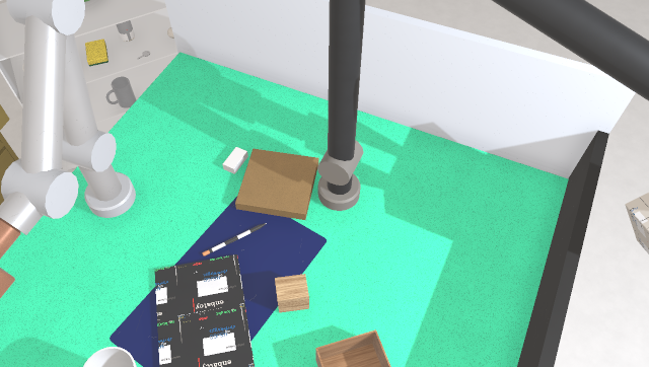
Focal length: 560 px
What's the 3D distance the block located at (x=292, y=293) to the pen located at (x=233, y=239)? In centimeters, please.
They're about 18.8 cm apart.
What's the 3D distance pixel (x=320, y=188) to the book located at (x=202, y=324)? In centimeters, please.
They're about 35.8 cm apart.
What's the 3D distance pixel (x=606, y=86) to pixel (x=523, y=354)? In centimeters, please.
They're about 48.5 cm apart.
What's the 3D distance pixel (x=55, y=340) to pixel (x=77, y=344)? In centimeters, please.
They're about 4.4 cm apart.
What's the 3D distance pixel (x=37, y=339) to pixel (x=220, y=15)? In centimeters, please.
They're about 78.8 cm apart.
200 cm: is the pen located at (x=233, y=239) farther than that from the camera?
No.
